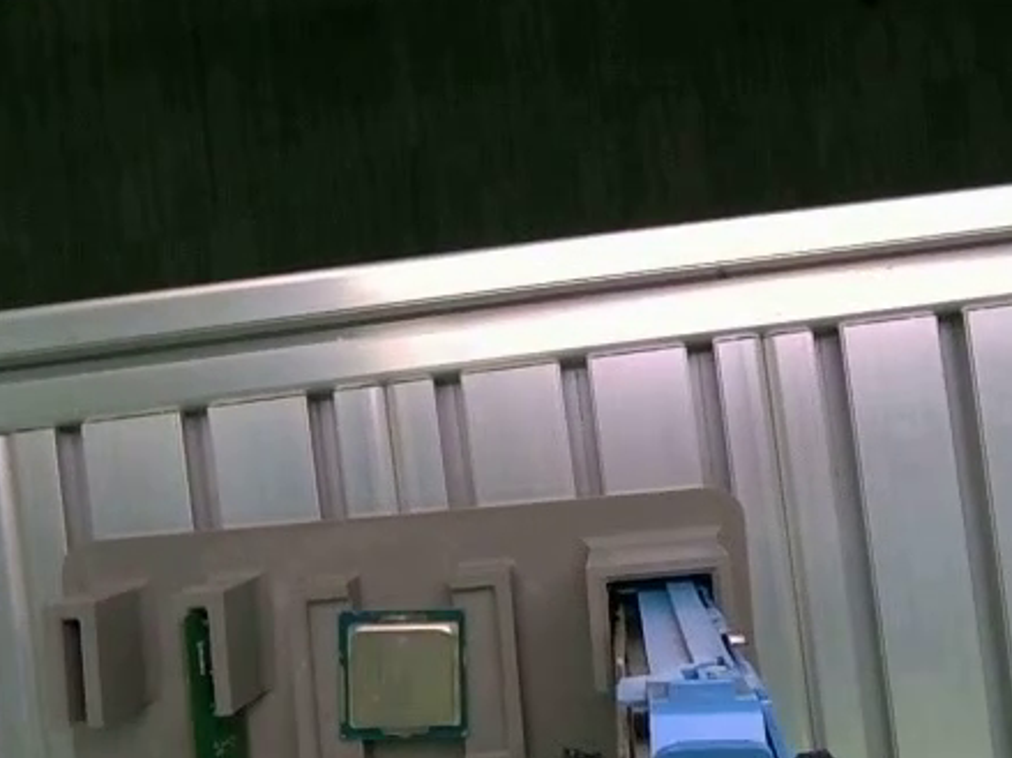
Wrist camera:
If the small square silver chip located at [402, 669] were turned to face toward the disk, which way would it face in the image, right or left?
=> right
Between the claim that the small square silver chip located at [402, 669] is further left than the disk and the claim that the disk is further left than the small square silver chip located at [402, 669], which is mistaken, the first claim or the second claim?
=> the second claim
